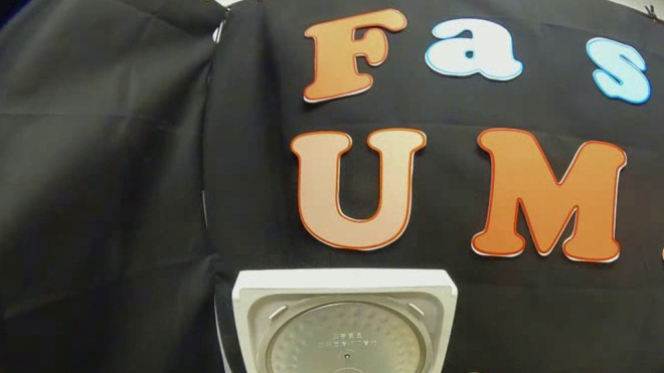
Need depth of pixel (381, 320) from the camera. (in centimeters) Approximately 29.7 cm.
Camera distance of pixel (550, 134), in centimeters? Approximately 57.6 cm.
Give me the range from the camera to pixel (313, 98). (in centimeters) Approximately 82.2 cm.
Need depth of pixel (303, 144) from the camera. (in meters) Approximately 0.818 m.
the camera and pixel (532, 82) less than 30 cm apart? Nope.
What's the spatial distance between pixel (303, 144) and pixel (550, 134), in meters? Approximately 0.585 m.
